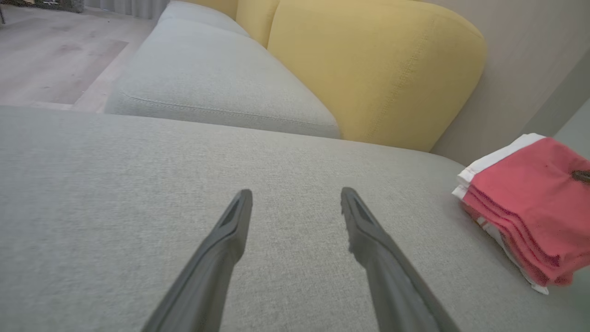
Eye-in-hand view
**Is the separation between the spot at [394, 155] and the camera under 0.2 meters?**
No

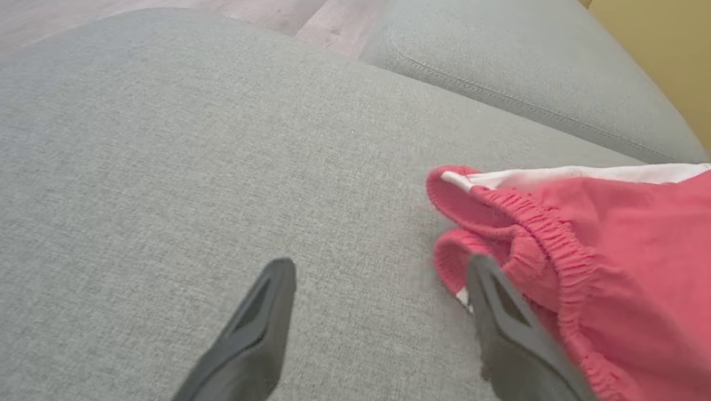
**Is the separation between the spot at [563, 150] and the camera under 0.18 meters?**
No

